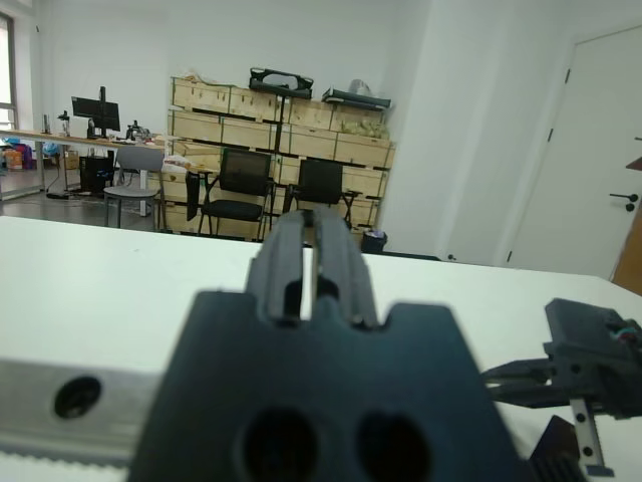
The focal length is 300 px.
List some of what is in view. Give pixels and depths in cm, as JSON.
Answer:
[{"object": "door", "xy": [602, 152], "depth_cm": 190.3}]

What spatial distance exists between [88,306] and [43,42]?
511.2 cm

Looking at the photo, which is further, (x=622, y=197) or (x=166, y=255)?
(x=622, y=197)

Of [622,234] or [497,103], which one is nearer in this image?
[622,234]

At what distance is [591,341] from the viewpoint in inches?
8.72

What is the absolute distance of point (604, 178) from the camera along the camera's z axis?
6.156 feet

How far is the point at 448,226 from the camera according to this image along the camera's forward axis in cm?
277.4

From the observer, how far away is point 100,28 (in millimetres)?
3538

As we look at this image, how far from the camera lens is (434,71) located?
2419 mm

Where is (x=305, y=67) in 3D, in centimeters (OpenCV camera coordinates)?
(2.0, -170.7, 289.0)

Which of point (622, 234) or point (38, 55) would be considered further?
point (38, 55)

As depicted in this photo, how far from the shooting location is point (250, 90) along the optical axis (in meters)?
2.742

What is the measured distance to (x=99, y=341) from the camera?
0.996ft

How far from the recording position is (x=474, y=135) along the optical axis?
2538 millimetres

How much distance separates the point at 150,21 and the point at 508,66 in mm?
3883

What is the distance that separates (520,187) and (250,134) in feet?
8.035

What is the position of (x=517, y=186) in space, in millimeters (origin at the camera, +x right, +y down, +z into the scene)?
(1850, -487, 2554)

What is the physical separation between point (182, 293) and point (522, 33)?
3.167m
